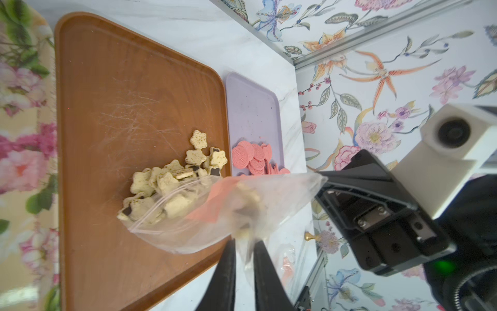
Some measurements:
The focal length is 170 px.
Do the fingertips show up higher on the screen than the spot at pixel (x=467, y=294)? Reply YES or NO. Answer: YES.
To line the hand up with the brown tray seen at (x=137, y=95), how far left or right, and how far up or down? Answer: 137 mm left, 48 mm up.
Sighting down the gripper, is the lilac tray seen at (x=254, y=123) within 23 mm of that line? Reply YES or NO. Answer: NO.
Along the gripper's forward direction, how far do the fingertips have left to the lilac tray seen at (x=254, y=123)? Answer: 341 mm.
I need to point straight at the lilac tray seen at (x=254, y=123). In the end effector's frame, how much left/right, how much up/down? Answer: 20 mm right, 46 mm down.
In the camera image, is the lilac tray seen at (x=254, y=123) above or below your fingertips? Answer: Above.
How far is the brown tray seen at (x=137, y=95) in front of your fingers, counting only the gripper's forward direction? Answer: 163 mm.
